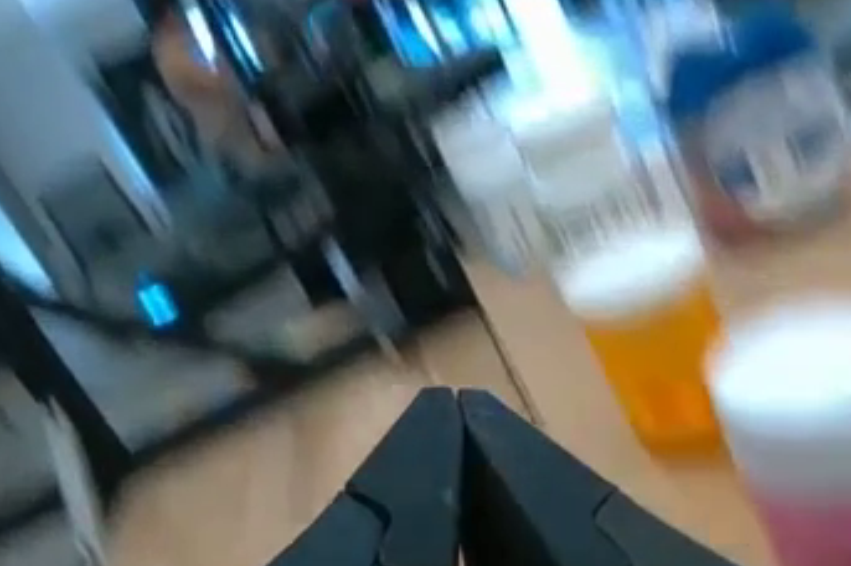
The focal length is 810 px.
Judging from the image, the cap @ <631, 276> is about 43mm long.
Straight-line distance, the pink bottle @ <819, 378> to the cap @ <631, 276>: 91mm.
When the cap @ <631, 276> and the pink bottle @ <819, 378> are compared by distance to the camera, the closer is the pink bottle.
